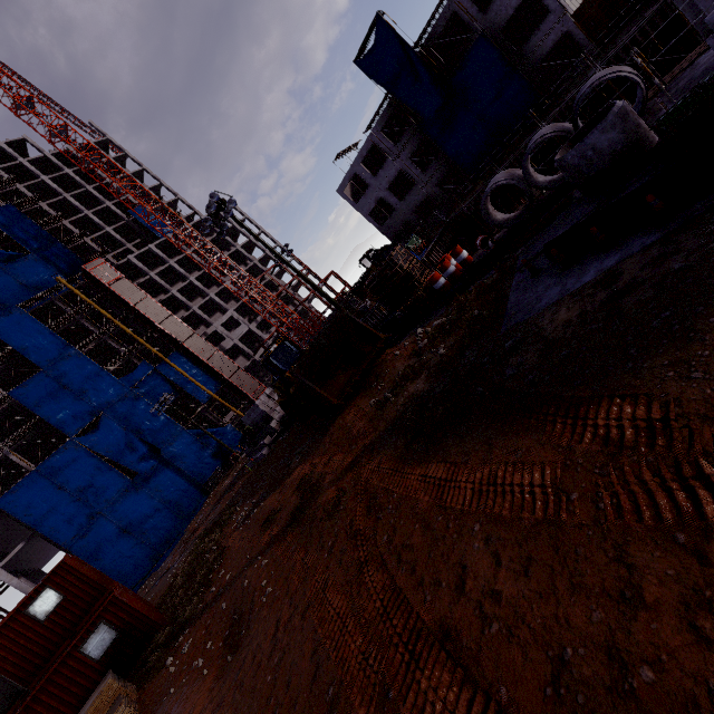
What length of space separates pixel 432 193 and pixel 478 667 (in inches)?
1642

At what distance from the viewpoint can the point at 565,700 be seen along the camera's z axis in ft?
8.75

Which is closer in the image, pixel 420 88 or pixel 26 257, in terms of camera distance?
pixel 420 88

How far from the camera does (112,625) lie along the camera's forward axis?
46.1 feet

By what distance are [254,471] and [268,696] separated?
66.3 feet

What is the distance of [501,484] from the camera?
4.66 metres

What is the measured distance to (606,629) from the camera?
8.99 ft

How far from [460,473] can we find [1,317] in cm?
5627

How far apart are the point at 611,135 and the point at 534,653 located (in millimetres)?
9768

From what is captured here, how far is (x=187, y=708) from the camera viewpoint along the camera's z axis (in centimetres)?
745

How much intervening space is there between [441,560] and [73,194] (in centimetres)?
7837

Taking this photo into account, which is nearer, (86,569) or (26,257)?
(86,569)

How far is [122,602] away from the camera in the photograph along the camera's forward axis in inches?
569

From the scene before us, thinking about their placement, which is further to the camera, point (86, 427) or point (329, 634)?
point (86, 427)

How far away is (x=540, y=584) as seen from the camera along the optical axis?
3.43m

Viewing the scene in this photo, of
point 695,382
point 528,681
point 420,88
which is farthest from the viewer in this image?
point 420,88

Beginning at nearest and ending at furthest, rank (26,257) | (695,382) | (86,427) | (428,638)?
(695,382)
(428,638)
(86,427)
(26,257)

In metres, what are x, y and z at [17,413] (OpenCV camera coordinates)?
(-40.26, 6.68, 42.31)

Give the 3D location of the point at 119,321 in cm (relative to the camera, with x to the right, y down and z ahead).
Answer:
(-3256, -483, 4903)

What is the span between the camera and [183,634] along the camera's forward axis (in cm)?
1192

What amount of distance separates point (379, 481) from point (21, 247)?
229ft

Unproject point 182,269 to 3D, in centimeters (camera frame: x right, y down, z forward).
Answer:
(-2846, -1427, 5819)

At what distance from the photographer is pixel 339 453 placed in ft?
37.4
